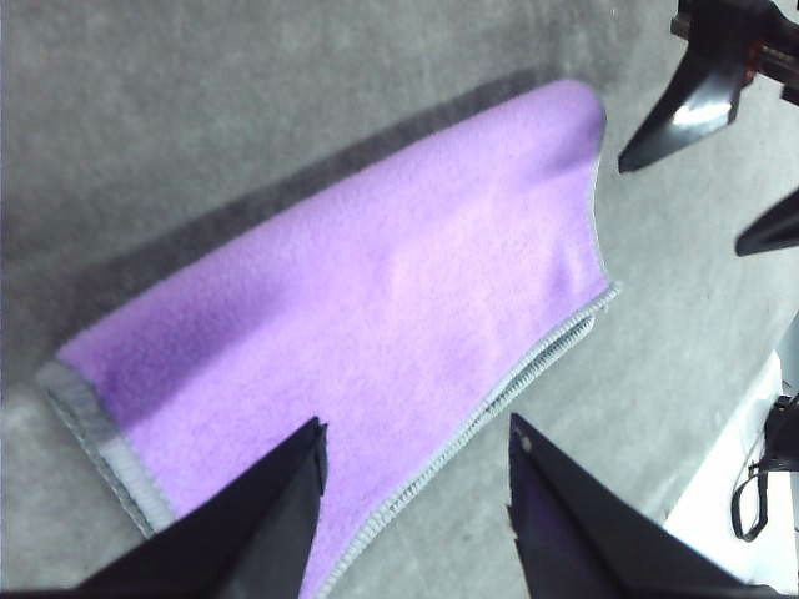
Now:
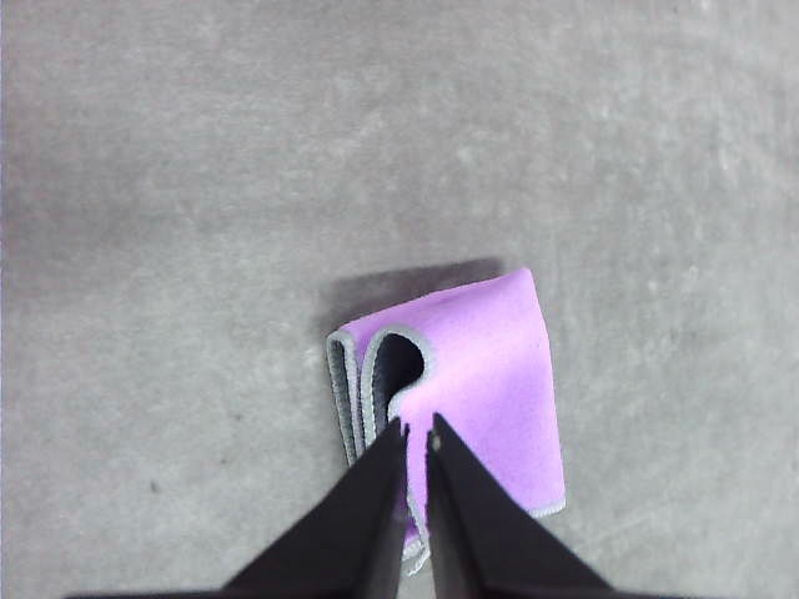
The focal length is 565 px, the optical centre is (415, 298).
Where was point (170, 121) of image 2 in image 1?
out of view
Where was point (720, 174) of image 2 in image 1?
out of view
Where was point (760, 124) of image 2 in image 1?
out of view
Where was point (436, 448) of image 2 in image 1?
on the gripper
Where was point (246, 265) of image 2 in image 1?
out of view
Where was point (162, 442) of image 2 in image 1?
out of view
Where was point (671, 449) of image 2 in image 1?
[597, 329]
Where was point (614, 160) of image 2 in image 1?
out of view
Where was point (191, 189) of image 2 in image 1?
out of view
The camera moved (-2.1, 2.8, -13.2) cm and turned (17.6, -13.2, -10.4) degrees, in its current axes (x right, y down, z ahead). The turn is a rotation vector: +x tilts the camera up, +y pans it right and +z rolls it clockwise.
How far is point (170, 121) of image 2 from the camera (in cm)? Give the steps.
In image 1: out of view, so can't triangulate
Estimated depth ≈ 25.2 cm
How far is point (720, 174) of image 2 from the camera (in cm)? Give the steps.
In image 1: out of view, so can't triangulate
Estimated depth ≈ 45.1 cm
